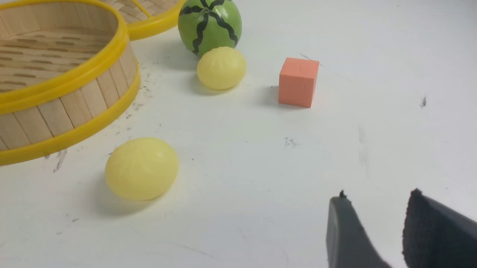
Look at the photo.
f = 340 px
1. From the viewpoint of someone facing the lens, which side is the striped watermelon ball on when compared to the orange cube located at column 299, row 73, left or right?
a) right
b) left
a) right
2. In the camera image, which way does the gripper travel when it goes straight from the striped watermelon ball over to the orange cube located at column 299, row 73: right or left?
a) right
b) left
a) right
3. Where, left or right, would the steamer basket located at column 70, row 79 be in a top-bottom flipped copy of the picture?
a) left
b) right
a) left
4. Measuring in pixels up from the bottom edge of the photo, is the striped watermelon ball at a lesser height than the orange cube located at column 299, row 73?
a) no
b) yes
a) no
